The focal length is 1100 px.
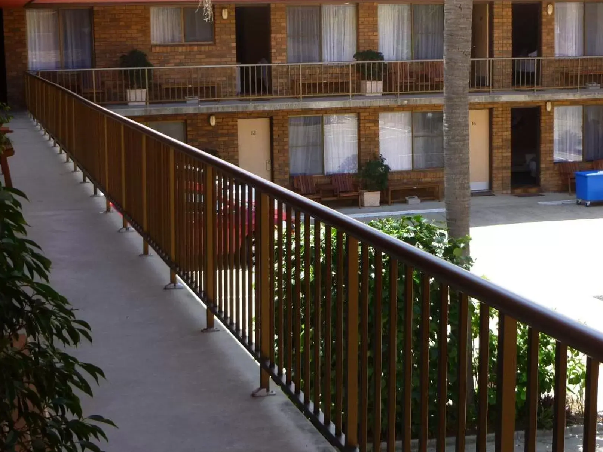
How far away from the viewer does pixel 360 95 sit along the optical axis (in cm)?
3088

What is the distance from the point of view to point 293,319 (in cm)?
472

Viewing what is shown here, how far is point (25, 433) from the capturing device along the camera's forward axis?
263 cm

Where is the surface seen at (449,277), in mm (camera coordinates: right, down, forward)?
(413, 144, 3070)

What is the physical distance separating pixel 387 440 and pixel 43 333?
4.99 feet

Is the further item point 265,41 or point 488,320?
point 265,41

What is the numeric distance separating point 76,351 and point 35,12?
25088mm

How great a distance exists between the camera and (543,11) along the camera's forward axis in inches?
1286

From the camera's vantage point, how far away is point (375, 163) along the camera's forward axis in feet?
101

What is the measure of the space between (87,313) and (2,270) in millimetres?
4679

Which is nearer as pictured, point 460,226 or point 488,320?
point 488,320

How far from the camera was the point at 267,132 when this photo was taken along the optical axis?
31.1 meters

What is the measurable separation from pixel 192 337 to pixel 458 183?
6699mm

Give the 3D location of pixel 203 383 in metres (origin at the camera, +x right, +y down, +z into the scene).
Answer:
(-0.49, 0.79, 5.56)

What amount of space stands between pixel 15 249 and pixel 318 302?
2043mm

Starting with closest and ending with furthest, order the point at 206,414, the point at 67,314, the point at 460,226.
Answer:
the point at 67,314 < the point at 206,414 < the point at 460,226

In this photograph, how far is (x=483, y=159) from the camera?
1273 inches

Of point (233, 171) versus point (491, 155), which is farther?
point (491, 155)

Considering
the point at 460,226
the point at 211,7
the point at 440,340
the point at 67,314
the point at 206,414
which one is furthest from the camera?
the point at 211,7

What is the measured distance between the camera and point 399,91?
31.1m

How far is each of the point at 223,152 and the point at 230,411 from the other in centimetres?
2544

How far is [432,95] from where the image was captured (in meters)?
31.2

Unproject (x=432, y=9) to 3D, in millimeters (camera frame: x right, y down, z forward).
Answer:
(3895, -6405, 32441)
